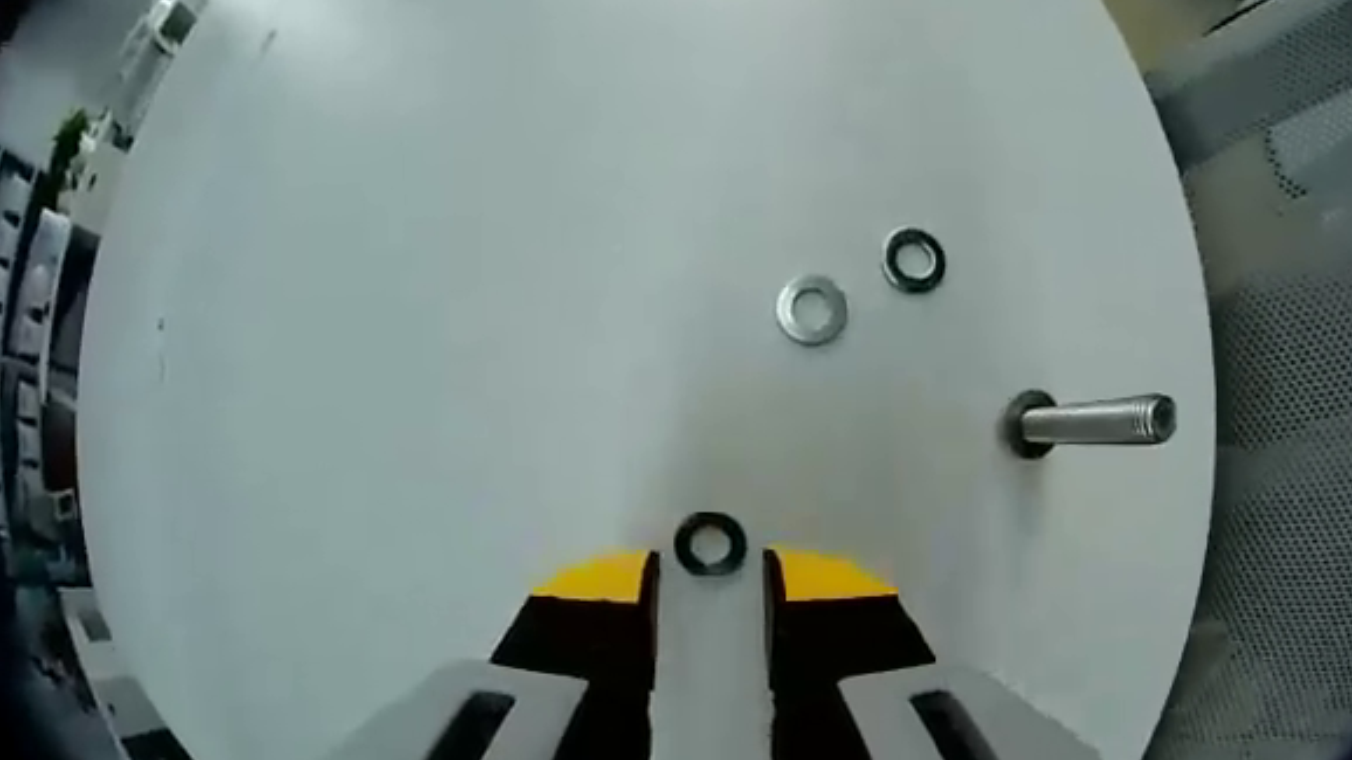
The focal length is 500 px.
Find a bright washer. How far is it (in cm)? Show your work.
Location: (810, 312)
Edges: (786, 284), (837, 335)
Size in the image = √((837 - 786)² + (335 - 284)²) = 72 px
Actual size ≈ 2.0 cm
Depth = focal length × actual size / size in the image = 500 × 2.0 / 72 = 13.9 cm
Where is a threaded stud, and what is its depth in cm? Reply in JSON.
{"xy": [1088, 422], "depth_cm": 8.1}
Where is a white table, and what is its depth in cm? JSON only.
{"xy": [443, 232], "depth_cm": 15.6}
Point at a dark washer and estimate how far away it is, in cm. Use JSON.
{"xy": [712, 543], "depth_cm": 12.5}
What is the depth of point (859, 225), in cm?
13.7
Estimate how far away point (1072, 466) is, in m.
0.114
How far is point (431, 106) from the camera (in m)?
0.172
